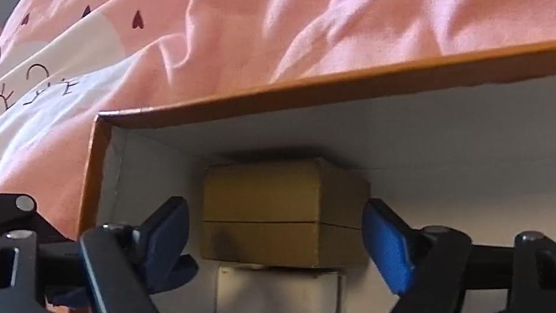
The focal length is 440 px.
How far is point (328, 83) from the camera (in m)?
0.115
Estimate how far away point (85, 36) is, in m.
0.347
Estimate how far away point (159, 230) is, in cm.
10.8
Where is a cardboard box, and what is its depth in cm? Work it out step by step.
Position in the image: (295, 214)
Opposite edges: (283, 267), (286, 160)
Size in the image = √((286 - 283)² + (267 - 160)²) = 107 px
Real size ≈ 4.5 cm
Distance = focal length · real size / size in the image = 440 · 4.5 / 107 = 18.5 cm
